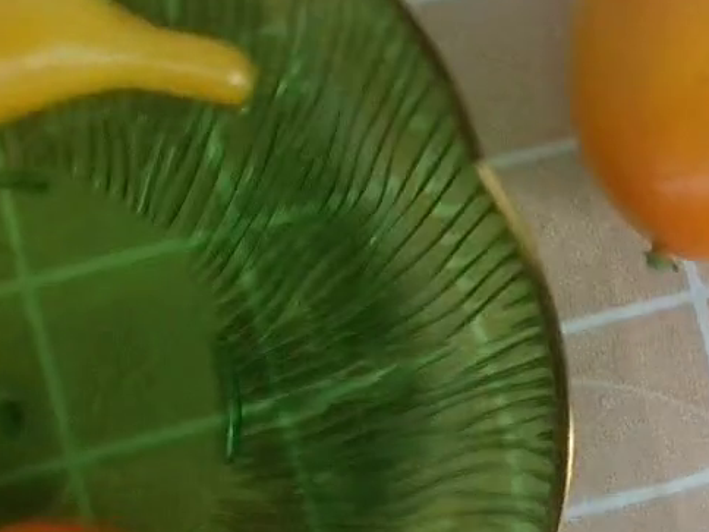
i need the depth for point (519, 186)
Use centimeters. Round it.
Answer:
31 cm
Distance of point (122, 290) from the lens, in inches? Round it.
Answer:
12 in
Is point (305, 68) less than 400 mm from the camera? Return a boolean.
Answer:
true
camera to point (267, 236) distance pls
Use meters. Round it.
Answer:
0.30 m
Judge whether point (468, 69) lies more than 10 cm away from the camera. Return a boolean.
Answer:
true
